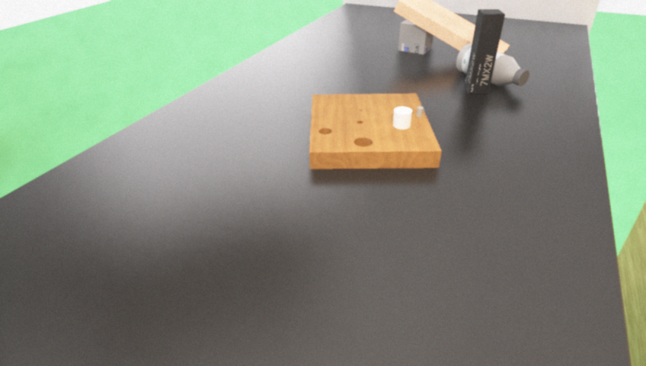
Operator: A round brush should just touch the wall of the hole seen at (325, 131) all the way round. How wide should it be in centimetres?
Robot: 2 centimetres
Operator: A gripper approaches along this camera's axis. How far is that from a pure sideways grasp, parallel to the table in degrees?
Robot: 34°
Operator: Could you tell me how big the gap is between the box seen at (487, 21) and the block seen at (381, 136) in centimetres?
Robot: 13 centimetres
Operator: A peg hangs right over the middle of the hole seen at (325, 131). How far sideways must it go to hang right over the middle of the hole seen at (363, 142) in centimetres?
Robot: 6 centimetres
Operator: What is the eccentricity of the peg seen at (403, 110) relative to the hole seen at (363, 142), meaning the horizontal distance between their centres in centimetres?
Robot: 8 centimetres
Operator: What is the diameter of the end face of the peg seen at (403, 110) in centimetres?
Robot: 3 centimetres
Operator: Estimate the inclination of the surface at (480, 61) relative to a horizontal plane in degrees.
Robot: 90°
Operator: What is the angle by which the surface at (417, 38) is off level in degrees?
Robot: 90°
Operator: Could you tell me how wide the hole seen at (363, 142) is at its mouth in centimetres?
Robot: 3 centimetres
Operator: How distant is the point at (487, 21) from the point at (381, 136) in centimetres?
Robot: 31 centimetres
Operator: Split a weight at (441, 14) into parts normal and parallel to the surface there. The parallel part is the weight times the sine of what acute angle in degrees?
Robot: 22°
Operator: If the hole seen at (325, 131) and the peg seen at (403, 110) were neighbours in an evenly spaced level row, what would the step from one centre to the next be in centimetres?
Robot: 12 centimetres
